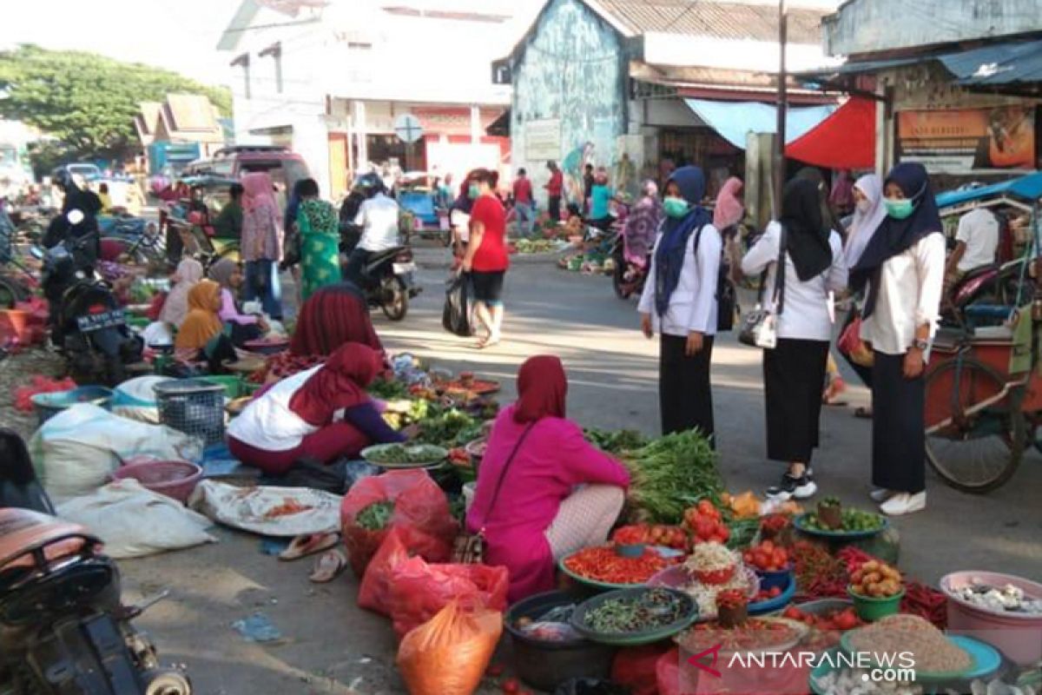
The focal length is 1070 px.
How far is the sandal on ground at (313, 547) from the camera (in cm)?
564.1
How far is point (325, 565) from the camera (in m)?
5.35
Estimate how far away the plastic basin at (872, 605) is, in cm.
418.0
